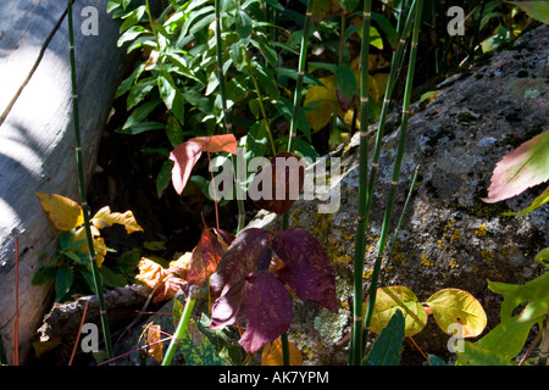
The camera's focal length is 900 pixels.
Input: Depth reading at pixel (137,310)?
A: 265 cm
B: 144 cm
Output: B
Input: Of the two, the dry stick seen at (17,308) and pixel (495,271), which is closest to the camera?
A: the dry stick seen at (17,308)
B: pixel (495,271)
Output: A
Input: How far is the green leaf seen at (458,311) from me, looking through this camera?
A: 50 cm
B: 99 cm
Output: B
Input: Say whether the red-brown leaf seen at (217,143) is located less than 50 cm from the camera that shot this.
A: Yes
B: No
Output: B
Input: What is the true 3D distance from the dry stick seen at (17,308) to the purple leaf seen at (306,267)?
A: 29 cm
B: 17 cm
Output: A
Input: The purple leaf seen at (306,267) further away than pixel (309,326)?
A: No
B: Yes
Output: A
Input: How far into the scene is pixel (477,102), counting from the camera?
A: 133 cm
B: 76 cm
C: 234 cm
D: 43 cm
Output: A
